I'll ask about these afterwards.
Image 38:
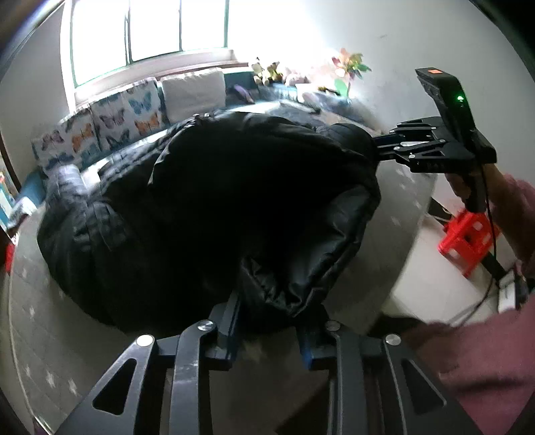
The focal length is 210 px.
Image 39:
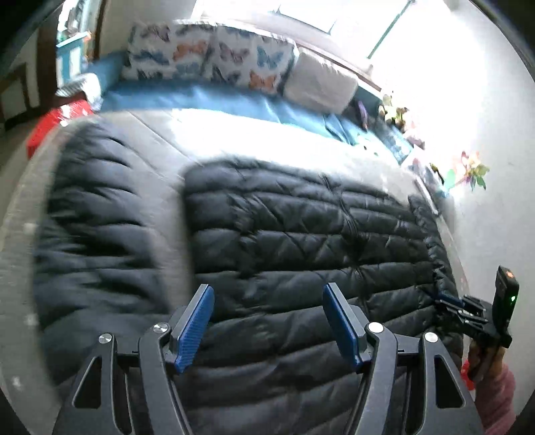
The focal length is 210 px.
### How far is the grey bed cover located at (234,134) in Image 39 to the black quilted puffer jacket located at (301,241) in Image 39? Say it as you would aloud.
Two hundred fifty millimetres.

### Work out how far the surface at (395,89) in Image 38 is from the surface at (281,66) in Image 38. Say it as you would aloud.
One thousand two hundred one millimetres.

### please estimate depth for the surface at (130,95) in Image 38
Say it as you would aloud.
One thousand one hundred four millimetres.

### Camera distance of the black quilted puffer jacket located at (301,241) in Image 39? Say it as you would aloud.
Two hundred forty-four millimetres.

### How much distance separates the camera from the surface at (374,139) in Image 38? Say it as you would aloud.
Two hundred twenty-three millimetres.

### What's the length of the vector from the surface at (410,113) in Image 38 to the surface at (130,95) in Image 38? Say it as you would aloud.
Two thousand one hundred ninety-six millimetres.

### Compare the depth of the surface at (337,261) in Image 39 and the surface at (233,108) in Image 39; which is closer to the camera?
The surface at (337,261) in Image 39.

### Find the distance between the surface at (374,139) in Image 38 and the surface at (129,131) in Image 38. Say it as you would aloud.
One thousand seven hundred thirty millimetres.

